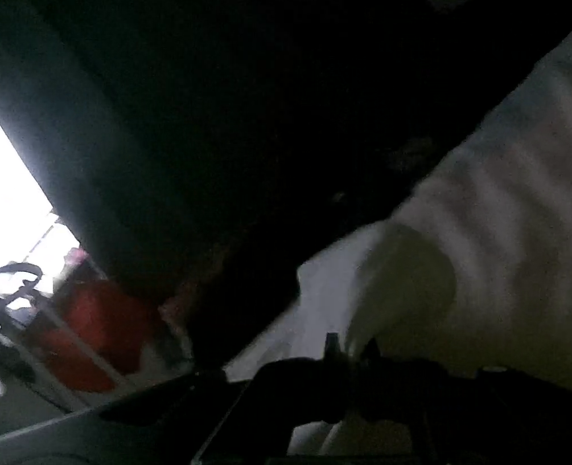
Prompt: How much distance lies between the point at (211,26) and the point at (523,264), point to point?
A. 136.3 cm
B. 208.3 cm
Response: A. 136.3 cm

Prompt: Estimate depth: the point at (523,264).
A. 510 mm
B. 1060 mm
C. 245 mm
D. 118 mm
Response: C. 245 mm

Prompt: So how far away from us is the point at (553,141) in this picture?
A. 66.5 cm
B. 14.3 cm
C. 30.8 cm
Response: C. 30.8 cm

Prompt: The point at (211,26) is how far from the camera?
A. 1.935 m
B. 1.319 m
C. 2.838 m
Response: B. 1.319 m

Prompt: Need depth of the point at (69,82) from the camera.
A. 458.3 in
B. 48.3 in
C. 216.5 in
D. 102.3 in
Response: B. 48.3 in

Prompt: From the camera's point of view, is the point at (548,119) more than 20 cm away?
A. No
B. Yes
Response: B. Yes

